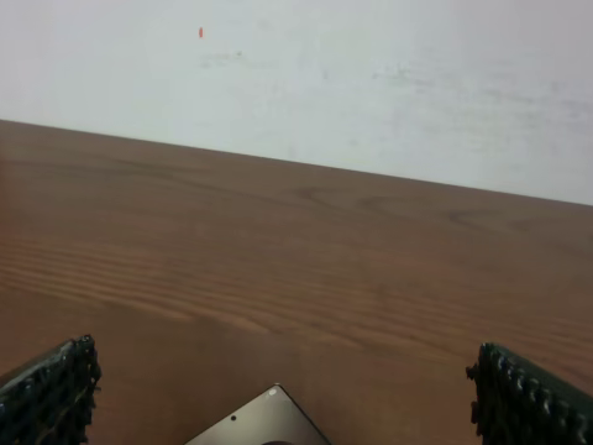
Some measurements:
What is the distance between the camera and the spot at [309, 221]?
47.6 cm
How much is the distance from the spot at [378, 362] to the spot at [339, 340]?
3.5 cm
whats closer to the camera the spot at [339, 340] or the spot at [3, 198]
The spot at [339, 340]
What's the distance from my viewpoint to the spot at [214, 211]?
47.0 cm
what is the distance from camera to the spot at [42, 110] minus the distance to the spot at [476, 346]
28.9 cm
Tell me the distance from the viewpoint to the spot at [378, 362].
30.9 cm
